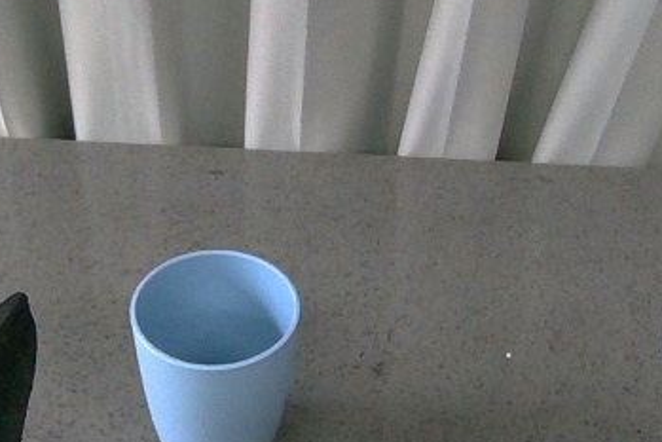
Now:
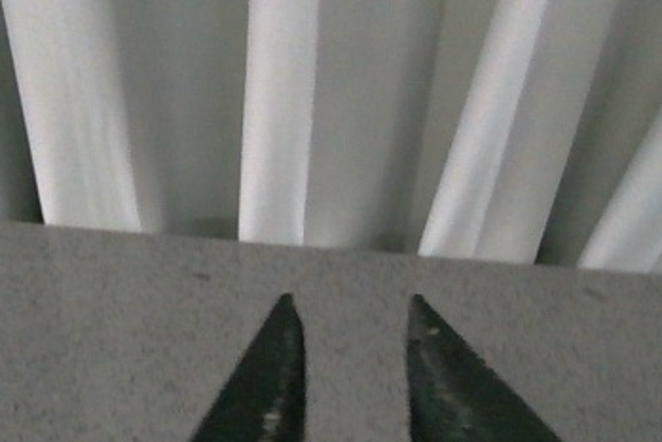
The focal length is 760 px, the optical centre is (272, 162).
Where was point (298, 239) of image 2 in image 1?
[296, 145]
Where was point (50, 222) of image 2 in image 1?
[82, 139]
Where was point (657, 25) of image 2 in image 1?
out of view
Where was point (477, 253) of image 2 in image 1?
[446, 151]
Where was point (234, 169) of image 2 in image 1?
[240, 87]
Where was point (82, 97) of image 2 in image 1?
[116, 17]
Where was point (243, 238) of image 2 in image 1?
[249, 146]
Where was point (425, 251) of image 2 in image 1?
[403, 151]
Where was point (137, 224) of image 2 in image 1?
[158, 137]
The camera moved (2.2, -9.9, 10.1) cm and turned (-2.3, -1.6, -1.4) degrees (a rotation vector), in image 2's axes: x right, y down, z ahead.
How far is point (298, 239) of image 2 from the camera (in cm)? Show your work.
In image 1: (296, 145)
Lens distortion: small
Corrected for the turn = (296, 145) rotated by (2.3, 1.6, 1.4) degrees = (318, 115)
Shift in y = 115 − 239 = -124 px
Pixels from centre = 115 − 162 = -47 px
Depth = (focal length × move down − pixels from centre × move ahead) ÷ shift = (760 × (-9.9) − (-47) × 10.1) ÷ (-124) = (-7524 − (-474.7)) ÷ (-124) = -7049.3 ÷ (-124) = 56.8 cm
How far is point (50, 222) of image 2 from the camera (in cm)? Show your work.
In image 1: (82, 139)
Lens distortion: small
Corrected for the turn = (82, 139) rotated by (2.3, 1.6, 1.4) degrees = (105, 104)
Shift in y = 104 − 222 = -118 px
Pixels from centre = 104 − 162 = -58 px
Depth = (focal length × move down − pixels from centre × move ahead) ÷ shift = (760 × (-9.9) − (-58) × 10.1) ÷ (-118) = (-7524 − (-585.8)) ÷ (-118) = -6938.2 ÷ (-118) = 58.8 cm
